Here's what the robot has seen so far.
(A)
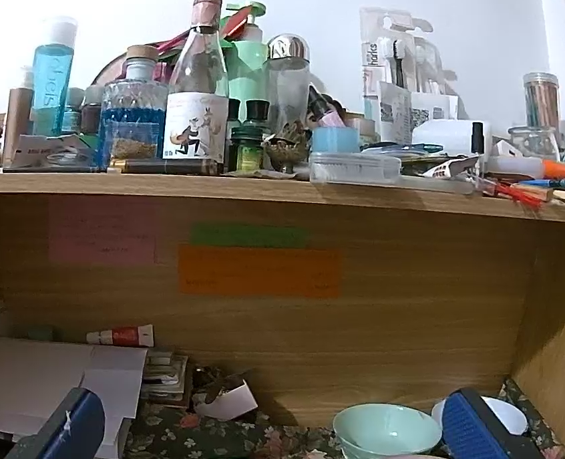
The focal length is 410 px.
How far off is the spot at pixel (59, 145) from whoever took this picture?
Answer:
319 mm
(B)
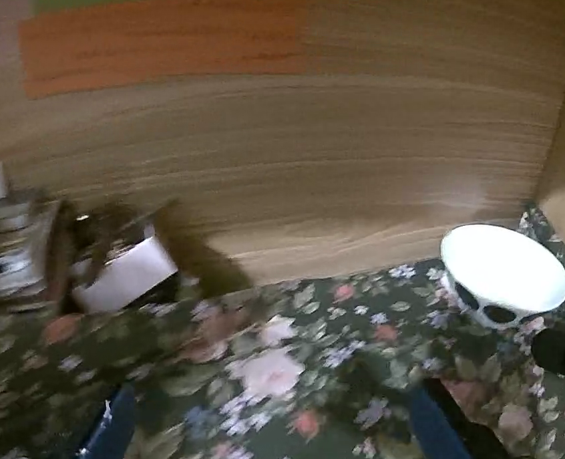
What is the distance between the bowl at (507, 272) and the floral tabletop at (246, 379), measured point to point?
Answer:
313 mm
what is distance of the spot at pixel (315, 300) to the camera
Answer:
395 mm
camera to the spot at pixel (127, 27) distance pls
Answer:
250 mm
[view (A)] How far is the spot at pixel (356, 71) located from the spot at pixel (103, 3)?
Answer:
364 mm
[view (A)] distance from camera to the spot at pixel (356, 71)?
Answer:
526 mm
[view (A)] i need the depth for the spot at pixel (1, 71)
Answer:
458 mm
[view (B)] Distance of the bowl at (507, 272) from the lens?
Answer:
413 mm
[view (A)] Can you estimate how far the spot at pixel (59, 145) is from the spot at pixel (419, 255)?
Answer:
459 mm
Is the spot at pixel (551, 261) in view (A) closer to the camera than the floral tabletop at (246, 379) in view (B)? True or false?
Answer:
false
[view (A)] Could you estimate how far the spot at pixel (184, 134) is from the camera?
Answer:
308 mm
